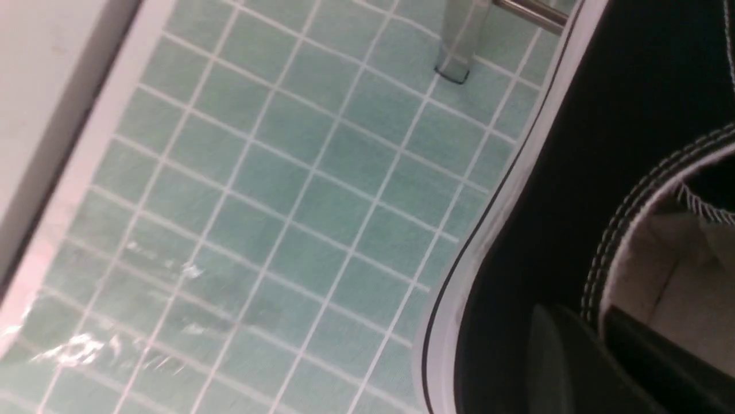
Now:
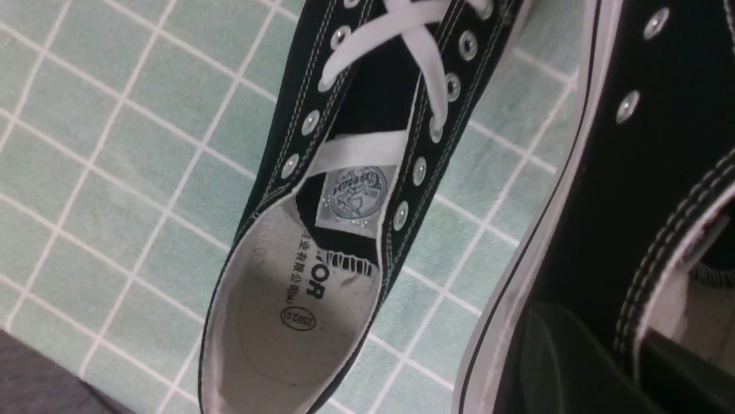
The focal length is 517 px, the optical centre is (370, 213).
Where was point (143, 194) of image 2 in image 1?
out of view
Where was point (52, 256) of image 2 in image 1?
out of view
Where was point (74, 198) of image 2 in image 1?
out of view
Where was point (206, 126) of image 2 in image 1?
out of view
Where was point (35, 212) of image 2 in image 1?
out of view
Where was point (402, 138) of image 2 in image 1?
out of view
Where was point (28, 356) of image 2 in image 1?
out of view
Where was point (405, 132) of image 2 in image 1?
out of view
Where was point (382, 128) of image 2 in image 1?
out of view
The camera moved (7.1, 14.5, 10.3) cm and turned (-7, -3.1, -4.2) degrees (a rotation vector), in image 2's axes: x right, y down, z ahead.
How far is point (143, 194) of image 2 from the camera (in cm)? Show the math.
Match in image 1: out of view, so can't triangulate
Depth ~ 27.4 cm
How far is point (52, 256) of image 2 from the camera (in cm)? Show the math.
Match in image 1: out of view, so can't triangulate
Depth ~ 28.1 cm
